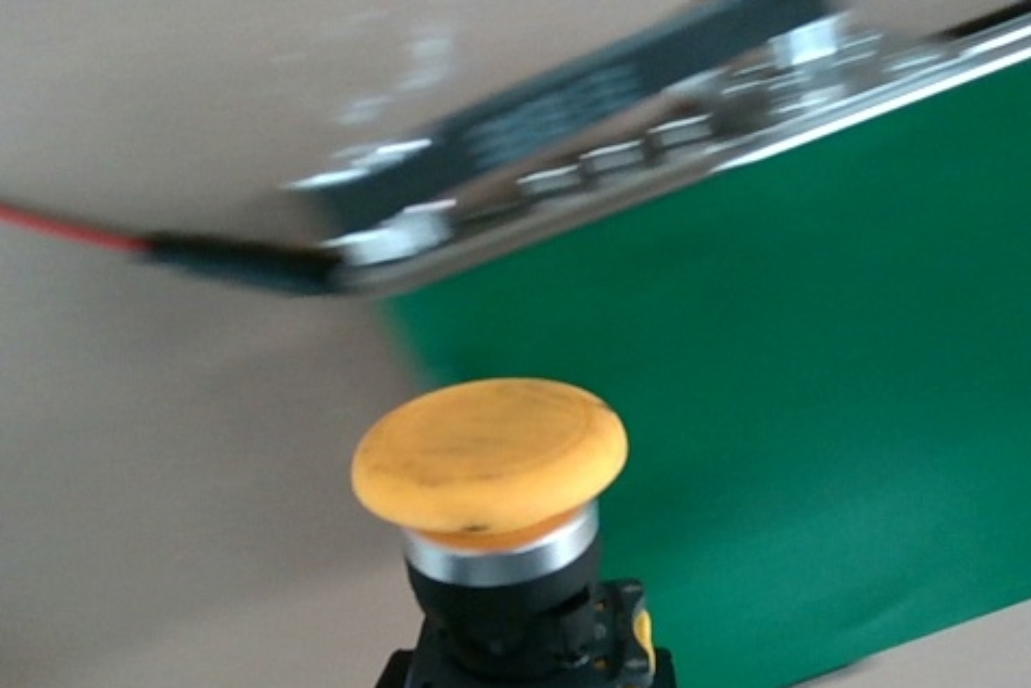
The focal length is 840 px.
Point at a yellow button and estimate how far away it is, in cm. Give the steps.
Position in the image: (482, 461)
Edges: (354, 463), (624, 463)
Size in pixels = 624 − 354 = 270 px
Real size ≈ 3.6 cm
Distance from the camera = focal length × real size / size in pixels = 840 × 3.6 / 270 = 11.2 cm
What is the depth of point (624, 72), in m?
0.178
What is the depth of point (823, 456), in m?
0.205
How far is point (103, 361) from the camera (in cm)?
24.3
